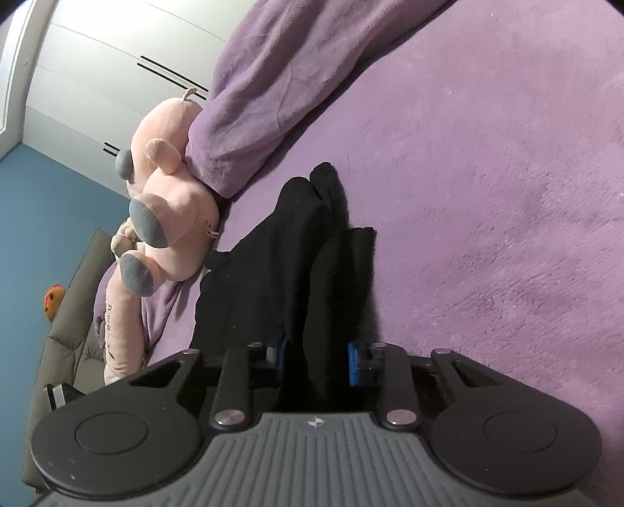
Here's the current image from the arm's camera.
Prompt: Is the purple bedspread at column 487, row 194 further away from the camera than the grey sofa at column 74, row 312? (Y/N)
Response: N

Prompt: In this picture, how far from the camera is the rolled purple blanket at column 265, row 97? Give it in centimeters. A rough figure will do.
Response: Approx. 36 centimeters

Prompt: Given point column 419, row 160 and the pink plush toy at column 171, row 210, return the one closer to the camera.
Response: Point column 419, row 160

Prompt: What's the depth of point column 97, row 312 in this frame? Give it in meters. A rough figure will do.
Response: Approx. 0.95 meters

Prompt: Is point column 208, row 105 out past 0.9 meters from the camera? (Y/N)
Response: N

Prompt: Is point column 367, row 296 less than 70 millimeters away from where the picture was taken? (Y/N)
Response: N

